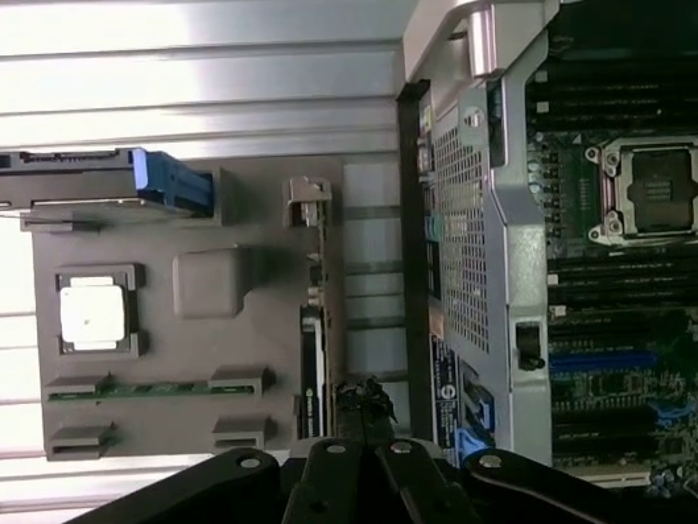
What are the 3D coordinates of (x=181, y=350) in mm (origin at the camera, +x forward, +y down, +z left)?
(365, 63, 119)

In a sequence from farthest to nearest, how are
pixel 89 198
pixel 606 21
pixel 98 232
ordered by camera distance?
1. pixel 98 232
2. pixel 606 21
3. pixel 89 198

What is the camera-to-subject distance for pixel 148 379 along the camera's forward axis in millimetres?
365

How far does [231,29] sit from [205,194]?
13.4 centimetres

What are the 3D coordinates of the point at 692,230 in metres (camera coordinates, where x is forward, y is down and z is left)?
(0.363, -0.022, -0.238)

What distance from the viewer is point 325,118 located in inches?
14.49

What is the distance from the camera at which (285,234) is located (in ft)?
1.201

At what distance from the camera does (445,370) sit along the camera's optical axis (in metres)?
0.365

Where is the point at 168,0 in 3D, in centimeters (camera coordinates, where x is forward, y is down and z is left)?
(35.8, -18.5, 12.8)

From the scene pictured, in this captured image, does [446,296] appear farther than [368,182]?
No

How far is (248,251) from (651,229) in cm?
27.8

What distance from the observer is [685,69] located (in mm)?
358

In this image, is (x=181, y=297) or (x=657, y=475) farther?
(x=657, y=475)

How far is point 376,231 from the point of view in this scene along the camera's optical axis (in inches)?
14.75

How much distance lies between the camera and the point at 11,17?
355 mm

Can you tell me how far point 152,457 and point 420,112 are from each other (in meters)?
0.310

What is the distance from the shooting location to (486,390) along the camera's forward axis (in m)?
0.242

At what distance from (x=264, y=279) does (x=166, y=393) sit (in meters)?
0.100

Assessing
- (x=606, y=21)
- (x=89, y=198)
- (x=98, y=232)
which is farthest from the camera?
(x=98, y=232)

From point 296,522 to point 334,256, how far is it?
0.292m

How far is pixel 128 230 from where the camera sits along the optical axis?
0.358 meters

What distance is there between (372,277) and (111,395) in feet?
0.638
